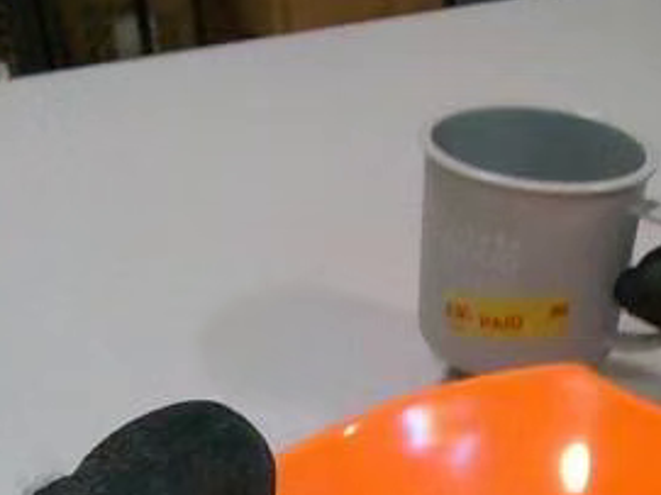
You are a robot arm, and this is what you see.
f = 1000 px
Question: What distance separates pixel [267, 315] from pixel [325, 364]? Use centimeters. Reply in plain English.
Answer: 4.3 centimeters

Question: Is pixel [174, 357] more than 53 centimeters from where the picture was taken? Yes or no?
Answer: No

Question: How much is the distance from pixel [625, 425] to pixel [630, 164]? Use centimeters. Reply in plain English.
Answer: About 10.7 centimeters.

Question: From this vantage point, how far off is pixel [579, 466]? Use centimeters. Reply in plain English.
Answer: The depth is 27.9 centimeters.

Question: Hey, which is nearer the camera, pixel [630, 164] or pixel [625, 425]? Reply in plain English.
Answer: Pixel [625, 425], I think.

